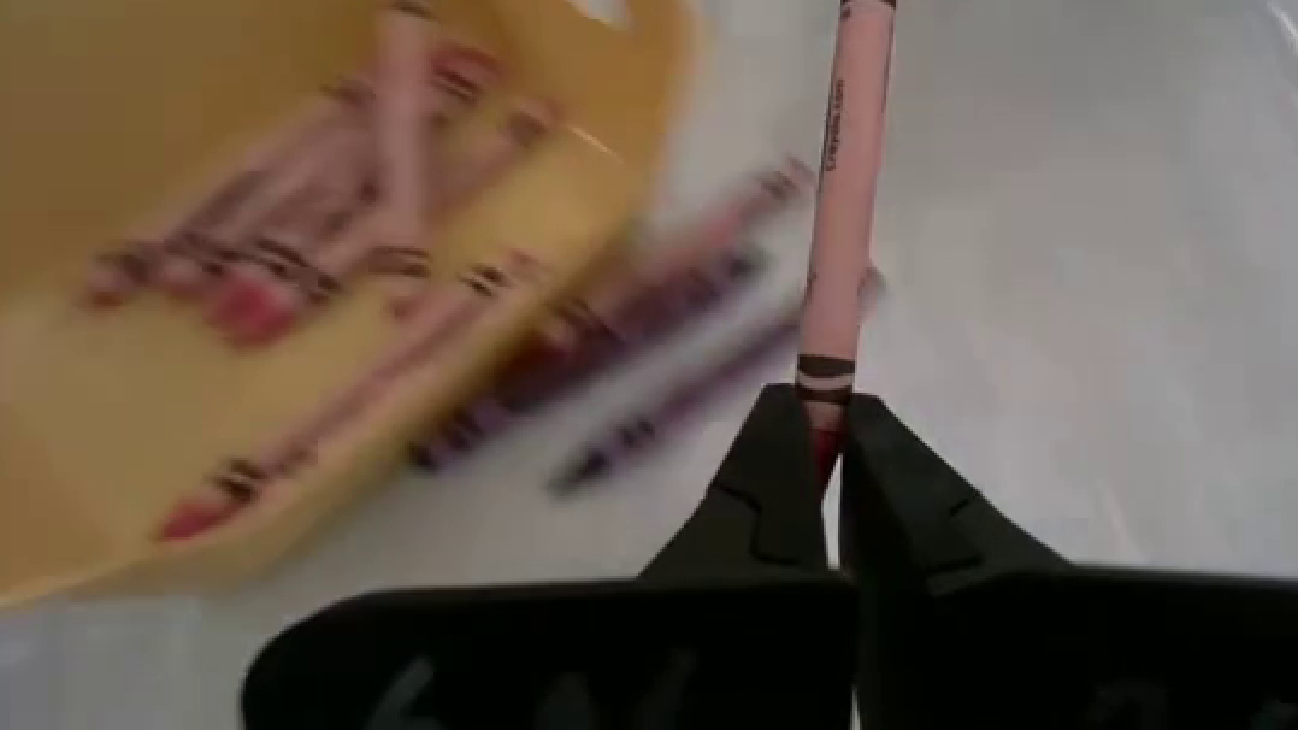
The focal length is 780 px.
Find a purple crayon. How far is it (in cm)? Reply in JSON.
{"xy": [685, 297], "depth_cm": 19.2}
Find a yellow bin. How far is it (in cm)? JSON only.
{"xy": [172, 10], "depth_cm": 16.2}
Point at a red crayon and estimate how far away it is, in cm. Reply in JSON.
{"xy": [400, 263], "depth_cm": 17.2}
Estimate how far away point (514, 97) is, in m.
0.204
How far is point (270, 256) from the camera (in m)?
0.171
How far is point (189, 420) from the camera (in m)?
0.158
